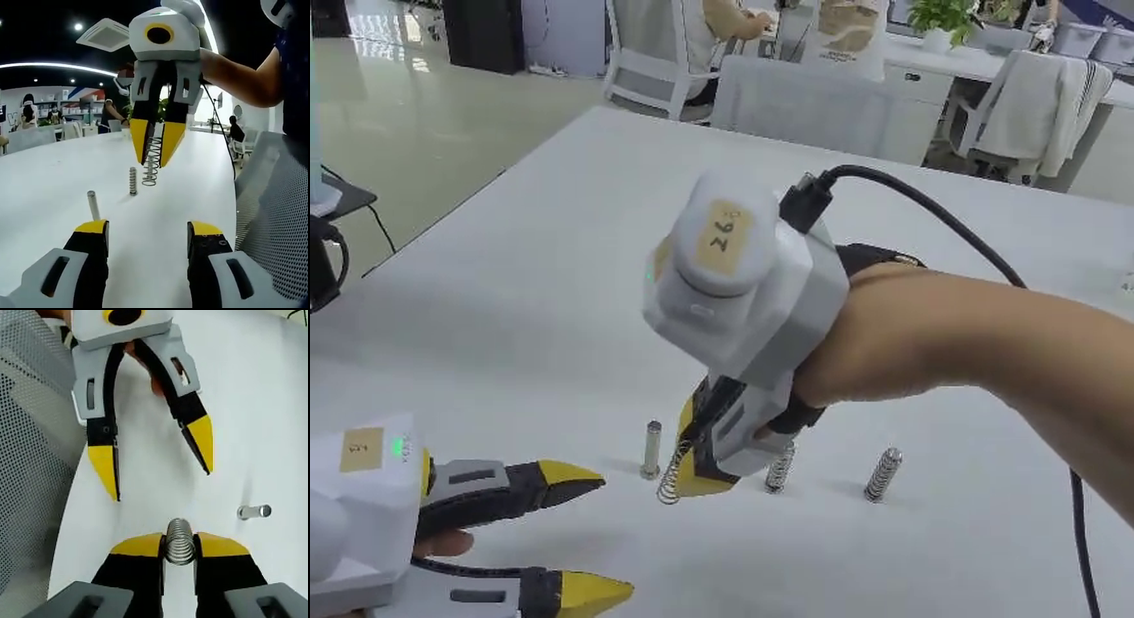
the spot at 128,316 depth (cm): 11
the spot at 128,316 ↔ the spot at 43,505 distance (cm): 23
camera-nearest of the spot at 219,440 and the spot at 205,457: spot at 205,457
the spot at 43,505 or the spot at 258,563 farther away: spot at 43,505
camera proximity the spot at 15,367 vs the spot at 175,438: spot at 15,367
